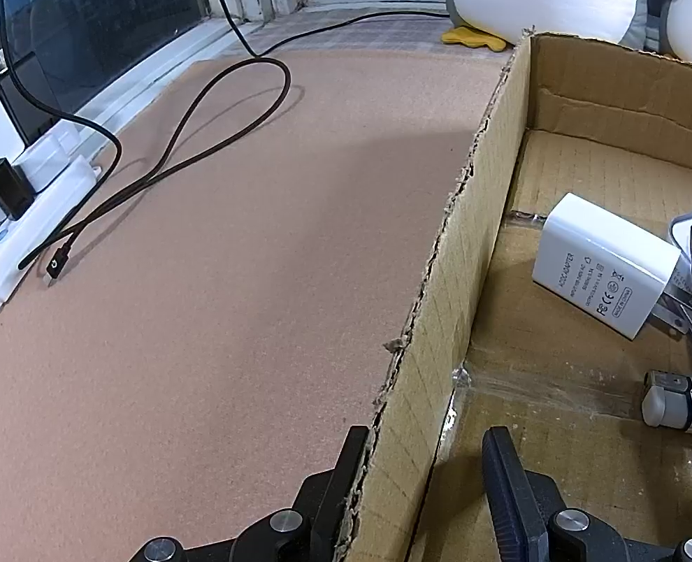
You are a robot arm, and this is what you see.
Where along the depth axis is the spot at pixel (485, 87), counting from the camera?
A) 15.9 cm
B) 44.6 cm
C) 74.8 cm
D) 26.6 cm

D) 26.6 cm

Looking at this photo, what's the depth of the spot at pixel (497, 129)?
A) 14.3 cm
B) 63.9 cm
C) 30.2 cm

A) 14.3 cm

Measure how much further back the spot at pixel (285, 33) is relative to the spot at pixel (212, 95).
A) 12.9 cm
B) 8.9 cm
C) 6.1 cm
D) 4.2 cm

B) 8.9 cm

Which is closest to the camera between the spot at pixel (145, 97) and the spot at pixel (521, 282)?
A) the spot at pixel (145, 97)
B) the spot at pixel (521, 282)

B) the spot at pixel (521, 282)

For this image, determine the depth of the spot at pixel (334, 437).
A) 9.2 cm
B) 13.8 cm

B) 13.8 cm

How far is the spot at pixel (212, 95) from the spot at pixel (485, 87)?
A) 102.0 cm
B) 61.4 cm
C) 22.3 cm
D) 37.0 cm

C) 22.3 cm

